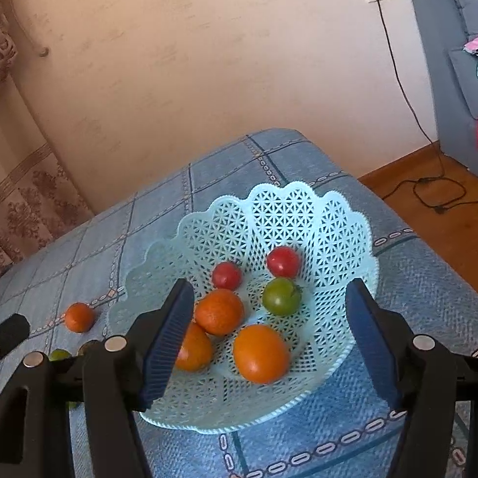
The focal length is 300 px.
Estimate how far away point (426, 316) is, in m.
0.178
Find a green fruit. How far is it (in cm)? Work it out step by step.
Location: (282, 293)
Edge pixels: (263, 290), (300, 302)
Span in the image = sqrt((300 - 263)**2 + (302 - 290)**2) = 39 px
True span ~ 2.8 cm
Distance from the camera = focal length * true span / span in the image = 300 * 2.8 / 39 = 21.5 cm
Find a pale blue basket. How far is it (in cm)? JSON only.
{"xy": [214, 399], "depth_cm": 17.2}
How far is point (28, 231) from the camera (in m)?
0.741
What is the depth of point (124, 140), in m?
1.096
